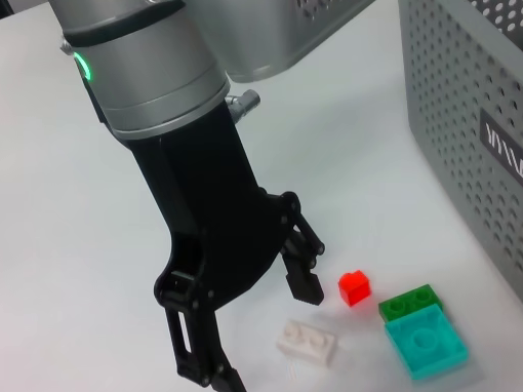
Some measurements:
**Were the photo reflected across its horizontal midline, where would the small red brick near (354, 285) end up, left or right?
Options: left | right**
right

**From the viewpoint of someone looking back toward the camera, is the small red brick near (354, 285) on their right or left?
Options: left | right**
left

